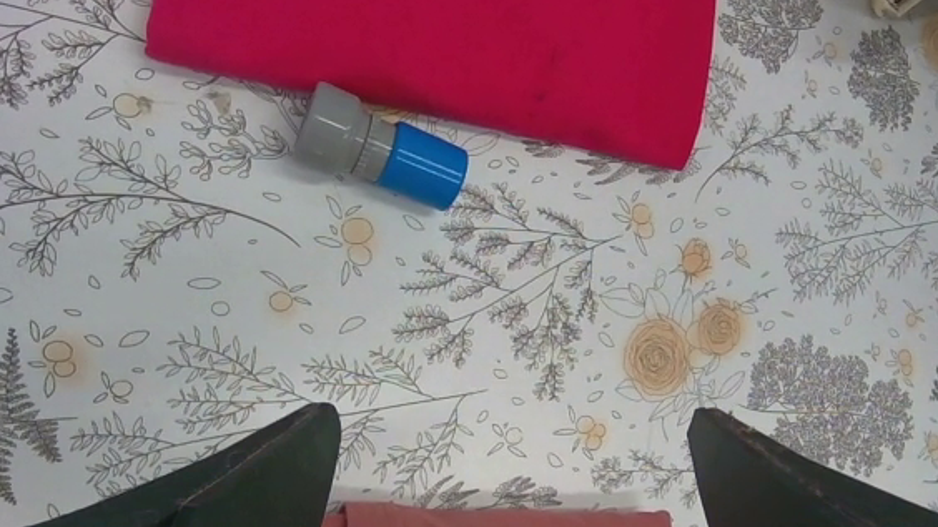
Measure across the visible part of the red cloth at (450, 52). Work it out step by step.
Actual size ≈ 24.3 cm
Edges: (148, 52), (709, 52)
Apparent size = 709 - 148 = 561 px
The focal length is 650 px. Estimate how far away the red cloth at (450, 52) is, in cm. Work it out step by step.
Distance from the camera = focal length · actual size / apparent size = 650 · 24.3 / 561 = 28.2 cm
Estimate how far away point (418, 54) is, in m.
0.26
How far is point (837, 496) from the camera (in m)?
0.09
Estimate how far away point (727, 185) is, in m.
0.34
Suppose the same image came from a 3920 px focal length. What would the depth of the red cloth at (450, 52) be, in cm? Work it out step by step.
Distance from the camera = focal length · actual size / apparent size = 3920 · 24.3 / 561 = 169.8 cm
